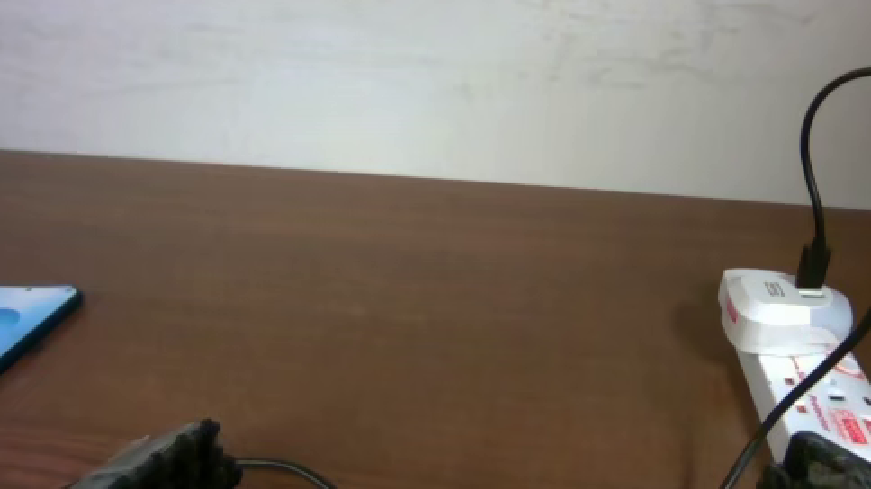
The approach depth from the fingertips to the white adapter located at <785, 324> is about 22.0 centimetres.
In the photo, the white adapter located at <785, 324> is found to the right of the gripper.
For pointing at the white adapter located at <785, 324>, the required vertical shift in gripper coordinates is down.
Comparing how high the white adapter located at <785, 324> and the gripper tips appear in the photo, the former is higher.
